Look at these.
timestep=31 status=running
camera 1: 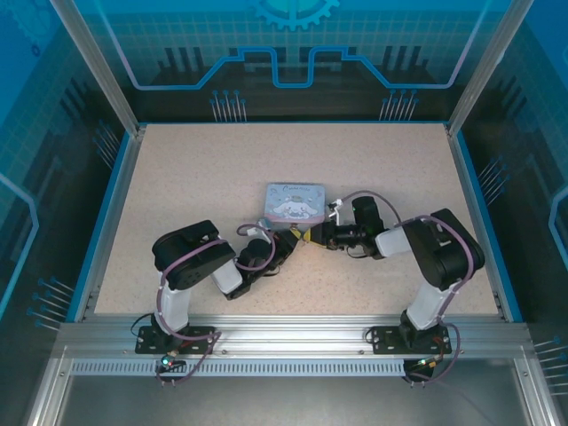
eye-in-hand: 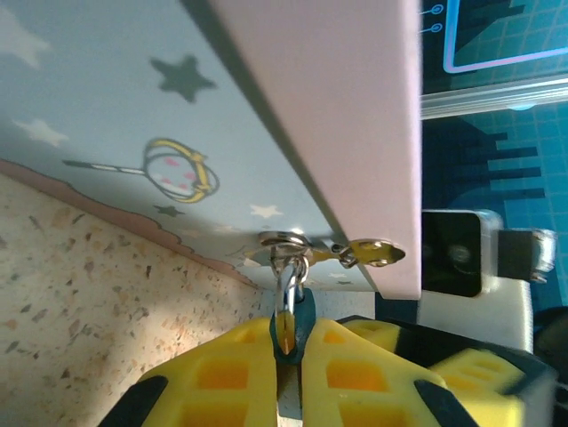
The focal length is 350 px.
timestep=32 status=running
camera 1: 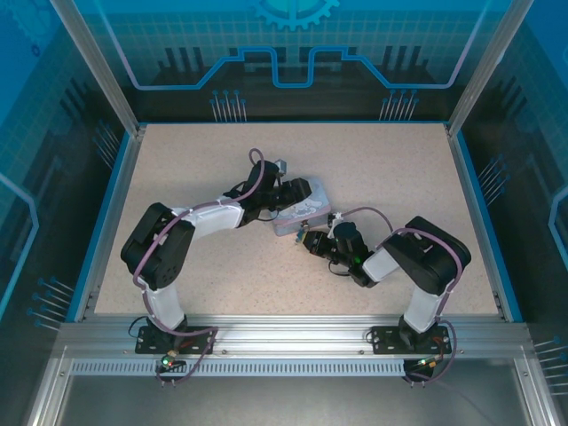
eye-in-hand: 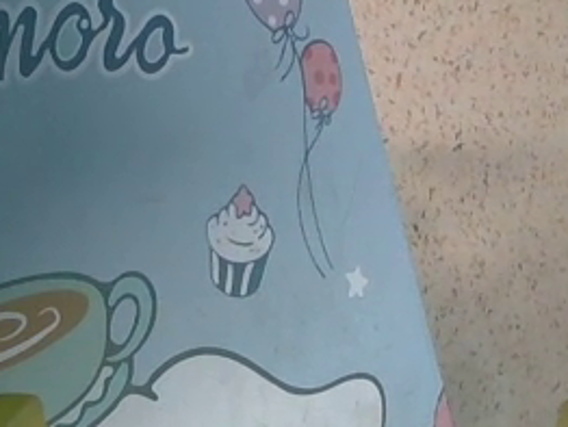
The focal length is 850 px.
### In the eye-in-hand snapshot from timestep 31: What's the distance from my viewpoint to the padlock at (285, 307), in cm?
8.0 cm

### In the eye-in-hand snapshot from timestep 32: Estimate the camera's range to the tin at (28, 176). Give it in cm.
10.2 cm

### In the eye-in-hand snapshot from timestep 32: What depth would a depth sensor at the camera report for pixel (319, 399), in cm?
14.3 cm

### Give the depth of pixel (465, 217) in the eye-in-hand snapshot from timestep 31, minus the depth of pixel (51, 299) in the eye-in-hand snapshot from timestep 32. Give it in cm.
6.0 cm

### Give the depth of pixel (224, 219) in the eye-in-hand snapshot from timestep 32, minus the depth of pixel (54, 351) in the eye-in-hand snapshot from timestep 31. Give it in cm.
5.2 cm

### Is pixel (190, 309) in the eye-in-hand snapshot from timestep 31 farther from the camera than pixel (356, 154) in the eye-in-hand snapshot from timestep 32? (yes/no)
no

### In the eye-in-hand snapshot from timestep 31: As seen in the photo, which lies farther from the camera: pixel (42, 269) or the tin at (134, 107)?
pixel (42, 269)

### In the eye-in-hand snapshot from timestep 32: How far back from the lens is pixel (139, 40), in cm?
11.5 cm

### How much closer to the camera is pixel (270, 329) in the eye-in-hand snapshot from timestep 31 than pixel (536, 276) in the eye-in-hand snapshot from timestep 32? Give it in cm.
28.3 cm

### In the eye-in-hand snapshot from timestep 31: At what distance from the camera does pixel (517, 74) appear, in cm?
66.0 cm

